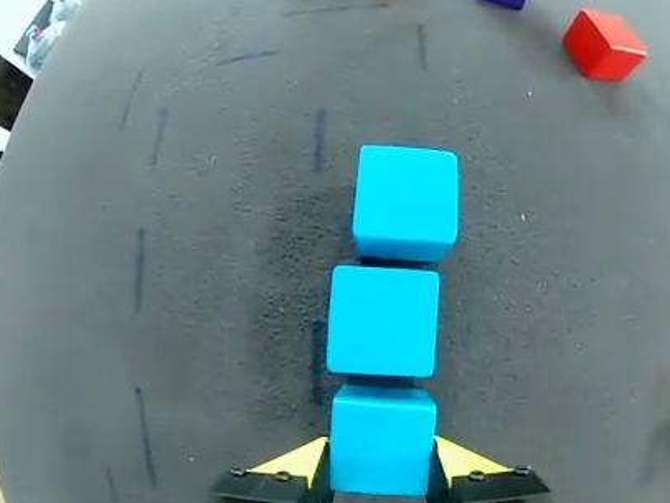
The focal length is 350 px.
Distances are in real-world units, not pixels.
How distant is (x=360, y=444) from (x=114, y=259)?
13.8 centimetres

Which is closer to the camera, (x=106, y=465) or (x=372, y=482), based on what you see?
(x=372, y=482)

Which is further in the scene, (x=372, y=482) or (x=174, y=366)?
(x=174, y=366)

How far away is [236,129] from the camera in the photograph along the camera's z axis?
0.486 feet

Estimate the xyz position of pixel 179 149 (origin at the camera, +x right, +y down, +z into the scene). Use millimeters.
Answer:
(-75, -51, 151)

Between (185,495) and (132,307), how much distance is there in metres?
0.087

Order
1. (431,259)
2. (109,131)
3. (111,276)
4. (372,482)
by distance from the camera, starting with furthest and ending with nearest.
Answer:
1. (109,131)
2. (111,276)
3. (431,259)
4. (372,482)

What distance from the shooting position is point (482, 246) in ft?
0.401

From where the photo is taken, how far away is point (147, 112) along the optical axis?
0.162 m

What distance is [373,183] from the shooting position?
101mm

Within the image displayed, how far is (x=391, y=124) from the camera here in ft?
0.453

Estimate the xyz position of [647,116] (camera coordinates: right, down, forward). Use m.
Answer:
(0.168, -0.089, 0.125)

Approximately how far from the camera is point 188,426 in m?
0.123

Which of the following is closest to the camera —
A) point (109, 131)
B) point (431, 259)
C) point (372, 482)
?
point (372, 482)

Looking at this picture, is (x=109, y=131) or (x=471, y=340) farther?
(x=109, y=131)

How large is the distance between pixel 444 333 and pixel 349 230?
0.171 feet

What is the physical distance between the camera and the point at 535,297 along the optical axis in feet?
0.377

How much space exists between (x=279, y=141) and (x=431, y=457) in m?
0.132

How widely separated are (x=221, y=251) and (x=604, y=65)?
0.204 m

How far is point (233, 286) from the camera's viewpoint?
132 mm

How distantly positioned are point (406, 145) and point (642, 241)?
0.116 meters

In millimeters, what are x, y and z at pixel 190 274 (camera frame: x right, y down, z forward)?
(-60, 8, 136)

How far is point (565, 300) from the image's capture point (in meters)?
0.113
